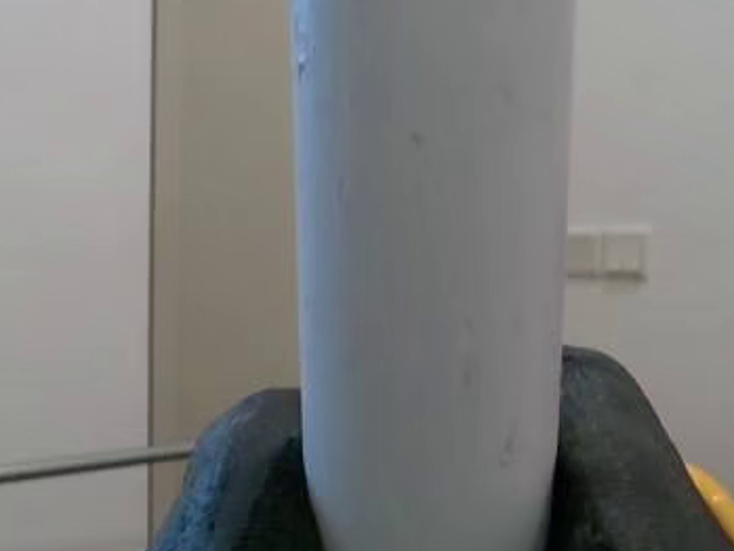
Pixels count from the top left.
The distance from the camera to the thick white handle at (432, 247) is 63 millimetres.
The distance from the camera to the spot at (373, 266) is 64 millimetres.
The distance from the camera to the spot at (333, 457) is 68 millimetres.
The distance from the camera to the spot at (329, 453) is 68 millimetres.
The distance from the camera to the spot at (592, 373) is 78 millimetres.
